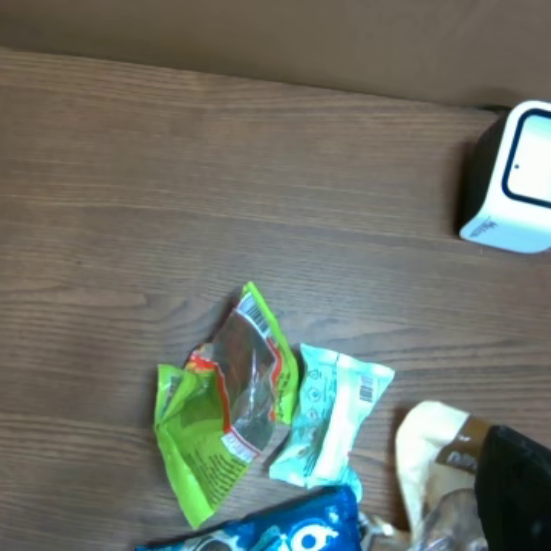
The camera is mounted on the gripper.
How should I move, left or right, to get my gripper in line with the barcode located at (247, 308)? right
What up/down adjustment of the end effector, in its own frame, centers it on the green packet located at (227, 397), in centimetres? down: 19.5 centimetres
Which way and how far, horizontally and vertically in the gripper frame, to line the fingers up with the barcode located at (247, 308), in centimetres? right: 3.1 centimetres / down: 14.3 centimetres
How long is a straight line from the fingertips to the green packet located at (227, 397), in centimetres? about 31.9 centimetres
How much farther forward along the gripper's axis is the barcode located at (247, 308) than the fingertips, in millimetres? about 306 millimetres
